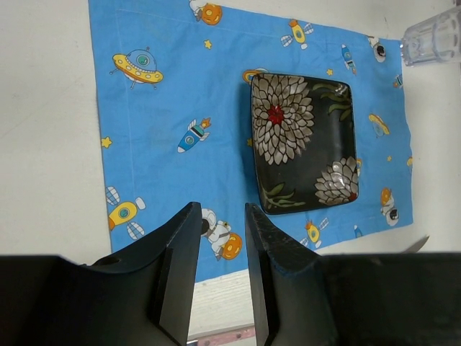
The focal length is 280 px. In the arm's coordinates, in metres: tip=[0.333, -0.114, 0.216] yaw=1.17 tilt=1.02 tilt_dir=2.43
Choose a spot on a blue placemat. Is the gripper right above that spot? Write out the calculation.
Blue placemat: pixel (176, 61)
Going straight down, the gripper lands at: (151, 201)
Offset right in the picture: about 0.028 m
Offset up in the picture: about 0.172 m
Picture right, in the arm's axes = (cos(yaw), sin(yaw)) = (cos(1.17), sin(1.17)) = (0.390, 0.921)
Picture up, in the arm's axes = (-sin(yaw), cos(yaw)) = (-0.921, 0.390)
Move = offset right * picture right + offset up * picture up = 0.028 * (0.390, 0.921) + 0.172 * (-0.921, 0.390) = (-0.147, 0.093) m
Target = tip + move = (0.333, -0.114) + (-0.147, 0.093) = (0.186, -0.021) m
Length of the move = sqrt((-0.147)^2 + 0.093^2) = 0.174 m
Lined up (within 0.02 m)? 0.174 >= 0.02, so no
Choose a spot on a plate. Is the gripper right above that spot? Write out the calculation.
Plate: pixel (301, 114)
Going straight down, the gripper lands at: (151, 201)
Offset right in the picture: about 0.218 m
Offset up in the picture: about 0.125 m
Picture right, in the arm's axes = (cos(yaw), sin(yaw)) = (cos(1.17), sin(1.17)) = (0.390, 0.921)
Picture up, in the arm's axes = (-sin(yaw), cos(yaw)) = (-0.921, 0.390)
Move = offset right * picture right + offset up * picture up = 0.218 * (0.390, 0.921) + 0.125 * (-0.921, 0.390) = (-0.030, 0.250) m
Target = tip + move = (0.333, -0.114) + (-0.030, 0.250) = (0.303, 0.136) m
Length of the move = sqrt((-0.030)^2 + 0.250^2) = 0.252 m
Lined up (within 0.02 m)? 0.252 >= 0.02, so no
